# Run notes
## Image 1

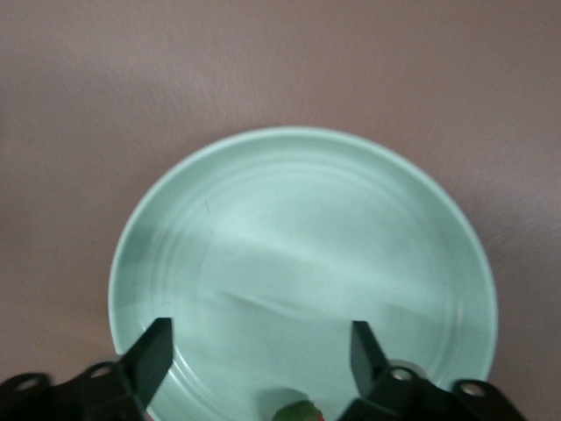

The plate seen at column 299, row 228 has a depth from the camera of 18.9 cm.
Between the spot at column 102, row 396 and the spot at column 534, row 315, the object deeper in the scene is the spot at column 534, row 315.
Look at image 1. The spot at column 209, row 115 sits 18.8 cm from the camera.
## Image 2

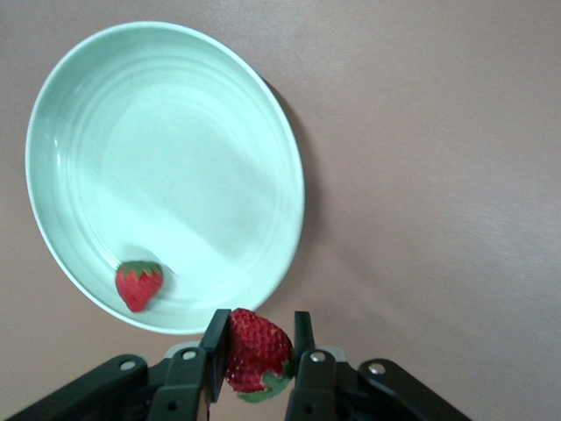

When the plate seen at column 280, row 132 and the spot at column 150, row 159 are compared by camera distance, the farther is the spot at column 150, row 159.
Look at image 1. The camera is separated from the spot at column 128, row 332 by 19.0 cm.
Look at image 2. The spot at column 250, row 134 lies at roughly 21.6 cm from the camera.
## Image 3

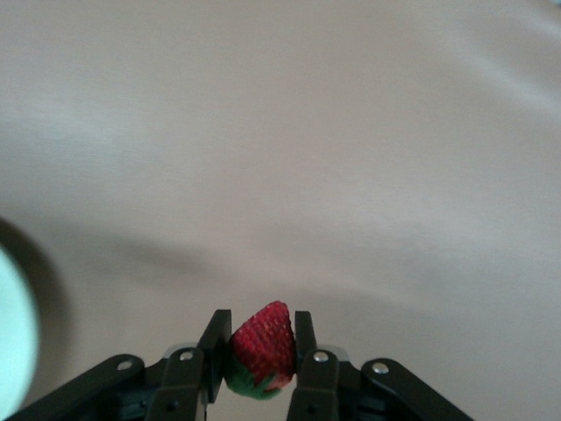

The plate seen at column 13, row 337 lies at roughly 24.8 cm from the camera.
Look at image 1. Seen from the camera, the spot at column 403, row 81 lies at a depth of 17.4 cm.
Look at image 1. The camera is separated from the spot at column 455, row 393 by 9.8 cm.
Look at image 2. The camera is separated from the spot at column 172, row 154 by 23.4 cm.
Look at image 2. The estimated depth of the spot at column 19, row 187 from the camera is 27.7 cm.
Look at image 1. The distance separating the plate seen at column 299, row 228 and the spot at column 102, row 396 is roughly 12.1 cm.
